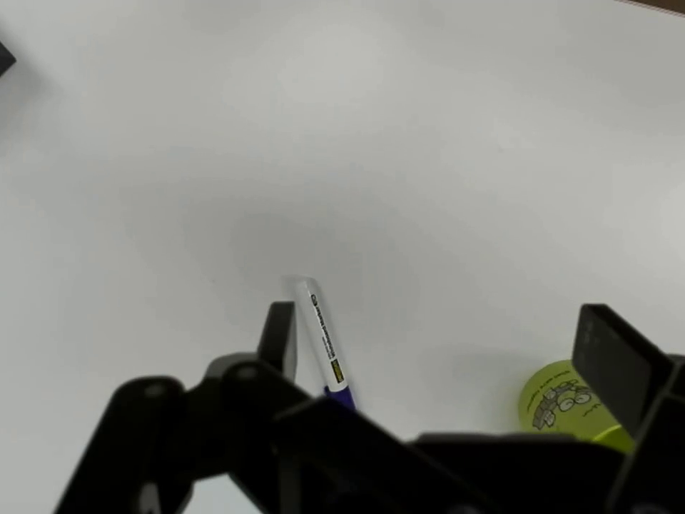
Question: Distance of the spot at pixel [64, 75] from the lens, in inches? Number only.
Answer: 14.6

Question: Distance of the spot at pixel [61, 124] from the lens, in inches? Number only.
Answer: 14.9

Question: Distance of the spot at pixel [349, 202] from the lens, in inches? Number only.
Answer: 15.6

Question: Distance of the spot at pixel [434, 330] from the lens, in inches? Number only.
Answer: 16.6

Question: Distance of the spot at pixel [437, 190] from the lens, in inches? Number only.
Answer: 15.6

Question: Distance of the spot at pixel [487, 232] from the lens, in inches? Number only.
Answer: 15.9

